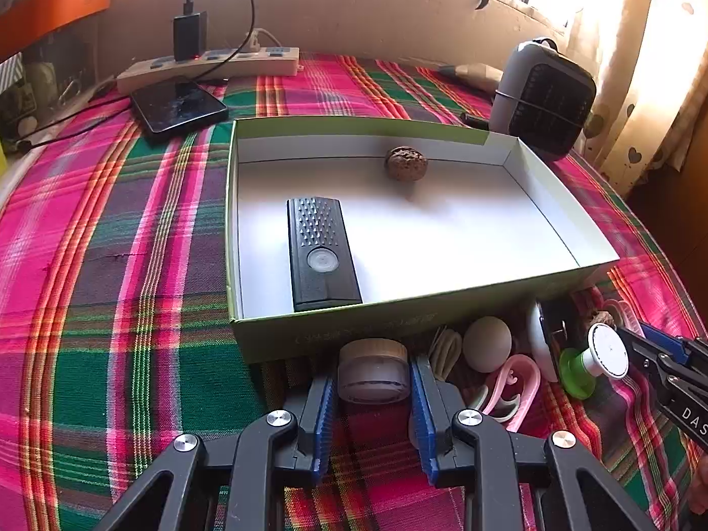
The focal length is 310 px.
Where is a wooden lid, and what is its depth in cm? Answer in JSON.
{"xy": [373, 349], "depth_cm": 11.1}
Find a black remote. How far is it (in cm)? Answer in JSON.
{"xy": [319, 252], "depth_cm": 13.1}
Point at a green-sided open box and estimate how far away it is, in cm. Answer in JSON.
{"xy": [251, 173], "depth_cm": 18.8}
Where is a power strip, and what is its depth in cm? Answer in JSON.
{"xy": [208, 63], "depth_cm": 27.7}
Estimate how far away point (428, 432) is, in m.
0.074
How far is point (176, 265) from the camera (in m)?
0.138
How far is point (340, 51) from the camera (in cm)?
44.7
